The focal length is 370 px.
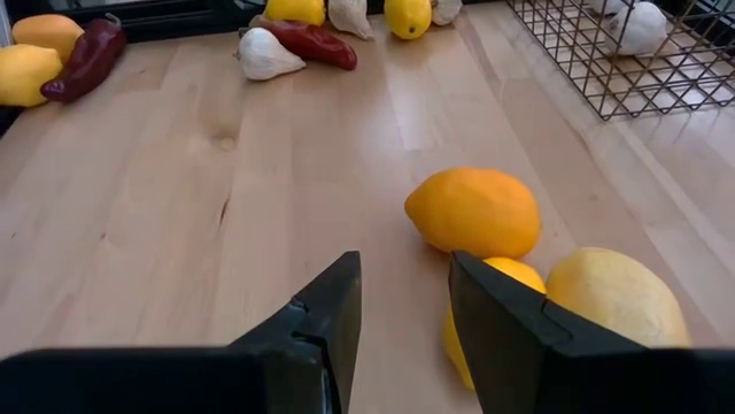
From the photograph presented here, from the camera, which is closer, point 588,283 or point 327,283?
point 327,283

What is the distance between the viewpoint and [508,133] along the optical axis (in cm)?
31.3

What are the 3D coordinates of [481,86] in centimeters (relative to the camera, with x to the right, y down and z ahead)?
(11.0, -11.4, 35.6)

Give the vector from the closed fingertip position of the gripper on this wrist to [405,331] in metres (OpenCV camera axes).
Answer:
(0.012, 0.053, 0.104)

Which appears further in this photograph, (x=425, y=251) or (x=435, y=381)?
(x=425, y=251)

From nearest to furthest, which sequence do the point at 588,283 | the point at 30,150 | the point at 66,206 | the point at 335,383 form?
the point at 335,383, the point at 588,283, the point at 66,206, the point at 30,150

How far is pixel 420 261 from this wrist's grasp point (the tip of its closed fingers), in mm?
136

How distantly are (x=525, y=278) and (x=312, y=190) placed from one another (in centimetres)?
16.4

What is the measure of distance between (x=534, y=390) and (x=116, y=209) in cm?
31.6

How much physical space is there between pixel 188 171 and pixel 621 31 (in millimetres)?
416

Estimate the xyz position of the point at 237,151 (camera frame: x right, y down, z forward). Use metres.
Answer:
(-0.111, -0.047, 0.320)

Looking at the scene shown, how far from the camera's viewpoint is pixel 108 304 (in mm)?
235

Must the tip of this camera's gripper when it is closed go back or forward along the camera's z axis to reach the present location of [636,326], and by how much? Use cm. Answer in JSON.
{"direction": "forward", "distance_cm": 4.9}

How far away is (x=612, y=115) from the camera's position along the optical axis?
0.319m

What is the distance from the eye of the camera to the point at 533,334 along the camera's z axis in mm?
61

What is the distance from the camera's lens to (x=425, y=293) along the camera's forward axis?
227mm

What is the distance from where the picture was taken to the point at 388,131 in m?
0.323

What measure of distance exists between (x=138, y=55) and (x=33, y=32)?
9.3 centimetres

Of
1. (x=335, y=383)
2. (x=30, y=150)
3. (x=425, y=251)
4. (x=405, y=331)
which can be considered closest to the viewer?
(x=335, y=383)

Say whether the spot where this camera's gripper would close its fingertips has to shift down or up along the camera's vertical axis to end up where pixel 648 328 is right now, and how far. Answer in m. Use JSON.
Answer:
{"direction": "down", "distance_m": 0.033}

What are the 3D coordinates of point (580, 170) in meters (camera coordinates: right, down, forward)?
(0.163, -0.027, 0.282)

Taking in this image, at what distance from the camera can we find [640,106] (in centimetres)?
32.4

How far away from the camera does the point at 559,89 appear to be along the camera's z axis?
347mm

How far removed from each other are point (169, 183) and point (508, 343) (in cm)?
30.0

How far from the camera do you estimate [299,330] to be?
6.3 cm

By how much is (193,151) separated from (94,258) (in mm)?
113

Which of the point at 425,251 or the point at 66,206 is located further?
the point at 66,206
